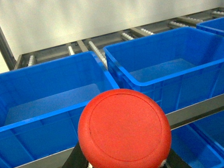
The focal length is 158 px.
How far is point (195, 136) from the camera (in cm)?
86.5
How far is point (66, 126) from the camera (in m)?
0.40
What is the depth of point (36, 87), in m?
0.65
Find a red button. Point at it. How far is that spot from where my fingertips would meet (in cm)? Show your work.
Where the fingertips would meet: at (115, 126), depth: about 10.0 cm
Red button: at (125, 136), depth: about 6.1 cm
Ahead = object depth - fingertip depth = 6.1 - 10.0 = -3.9 cm
Right of the fingertips: about 0.0 cm
Down from the fingertips: about -0.5 cm
Distance = sqrt(ahead^2 + right^2 + down^2) = sqrt((-3.9)^2 + 0.0^2 + (-0.5)^2) = 3.9 cm
